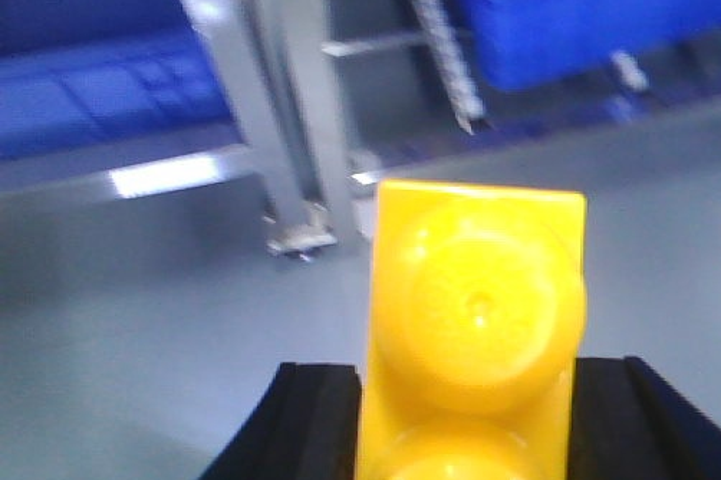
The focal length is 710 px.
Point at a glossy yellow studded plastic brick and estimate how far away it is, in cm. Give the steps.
Pixel: (468, 391)
Endpoints: (365, 384), (570, 399)
Apparent span = √((570 - 365)² + (399 - 384)²) = 206 px
Physical span ≈ 3.0 cm
Depth = focal length × physical span / apparent span = 710 × 3.0 / 206 = 10.3 cm
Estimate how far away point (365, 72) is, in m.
1.273
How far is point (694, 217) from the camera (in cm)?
123.0
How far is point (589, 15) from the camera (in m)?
0.946
